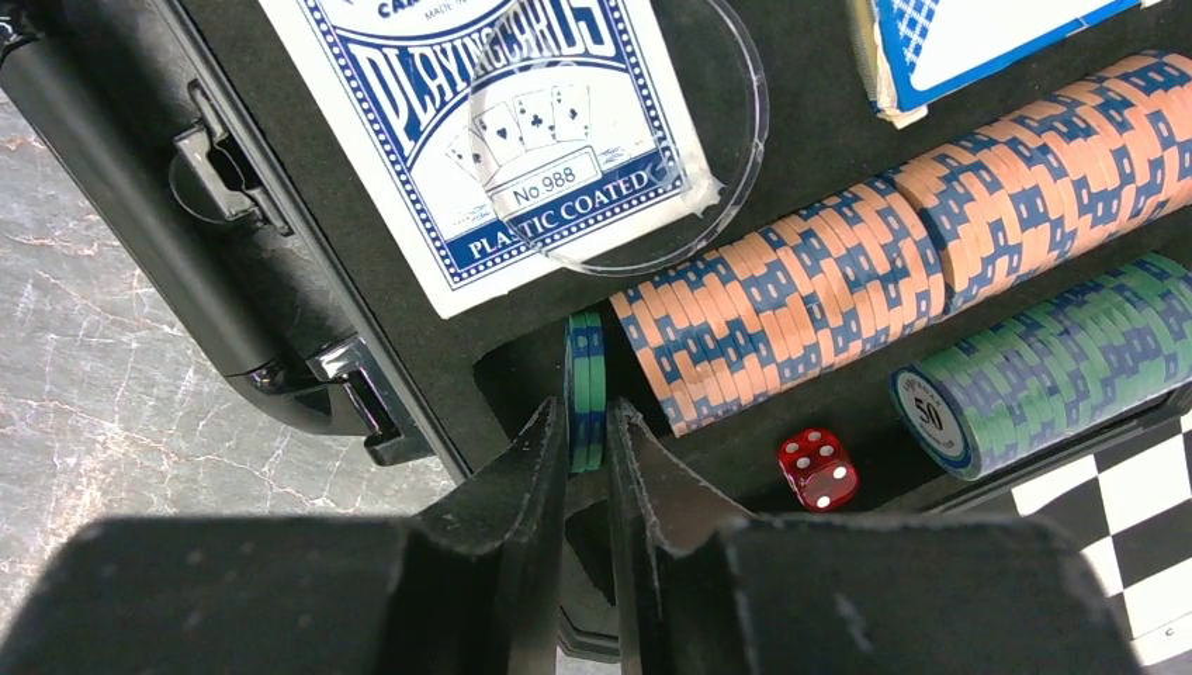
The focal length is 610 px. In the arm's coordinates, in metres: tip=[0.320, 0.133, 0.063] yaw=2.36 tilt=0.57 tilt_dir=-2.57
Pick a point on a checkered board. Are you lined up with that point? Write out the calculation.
Checkered board: pixel (1115, 498)
Going straight down, the gripper lands at: (576, 373)
Gap right in the picture ≈ 0.234 m
Gap up in the picture ≈ -0.084 m
Picture right, in the arm's axes = (cos(yaw), sin(yaw)) = (cos(2.36), sin(2.36)) = (-0.710, 0.704)
Picture up, in the arm's axes = (-sin(yaw), cos(yaw)) = (-0.704, -0.710)
Move = gap right × picture right + gap up × picture up = 0.234 × (-0.710, 0.704) + (-0.084) × (-0.704, -0.710) = (-0.107, 0.224) m
Target = tip + move = (0.320, 0.133) + (-0.107, 0.224) = (0.213, 0.357) m
Distance to move = √((-0.107)² + 0.224²) = 0.248 m
Lined up (within 0.02 m)? 0.248 ≥ 0.02, so no
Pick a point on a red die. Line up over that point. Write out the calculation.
Red die: pixel (813, 457)
Going straight down, the gripper lands at: (576, 373)
Gap right in the picture ≈ 0.070 m
Gap up in the picture ≈ -0.028 m
Picture right, in the arm's axes = (cos(yaw), sin(yaw)) = (cos(2.36), sin(2.36)) = (-0.710, 0.704)
Picture up, in the arm's axes = (-sin(yaw), cos(yaw)) = (-0.704, -0.710)
Move = gap right × picture right + gap up × picture up = 0.070 × (-0.710, 0.704) + (-0.028) × (-0.704, -0.710) = (-0.030, 0.069) m
Target = tip + move = (0.320, 0.133) + (-0.030, 0.069) = (0.290, 0.202) m
Distance to move = √((-0.030)² + 0.069²) = 0.075 m
Lined up before the move (within 0.02 m)? 0.075 ≥ 0.02, so no
